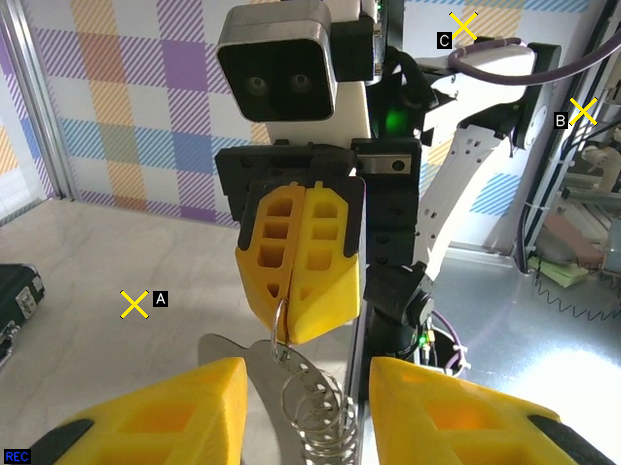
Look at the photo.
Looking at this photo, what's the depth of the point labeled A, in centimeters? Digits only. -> 58.6
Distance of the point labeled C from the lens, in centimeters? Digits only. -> 60.9
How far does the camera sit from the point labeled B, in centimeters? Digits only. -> 61.2
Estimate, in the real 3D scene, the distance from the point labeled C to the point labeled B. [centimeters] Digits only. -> 23.5
